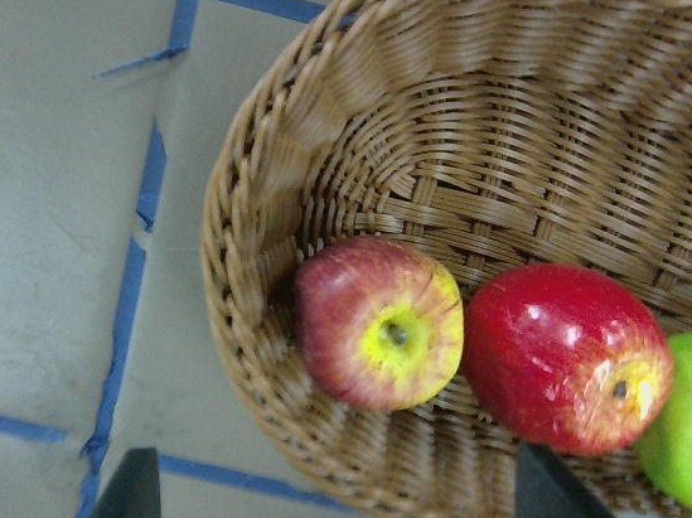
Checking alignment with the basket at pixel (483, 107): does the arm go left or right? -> right
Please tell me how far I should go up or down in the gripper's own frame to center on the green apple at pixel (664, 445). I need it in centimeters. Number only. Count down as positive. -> 3.4
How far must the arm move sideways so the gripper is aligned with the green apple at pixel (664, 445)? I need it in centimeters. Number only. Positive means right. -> 14.6
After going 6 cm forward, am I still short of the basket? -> Yes
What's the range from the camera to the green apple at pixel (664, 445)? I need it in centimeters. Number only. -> 24.6
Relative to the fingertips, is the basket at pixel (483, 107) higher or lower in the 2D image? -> Higher
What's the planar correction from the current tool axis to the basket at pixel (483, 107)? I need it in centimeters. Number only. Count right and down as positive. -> [7.7, -11.3]
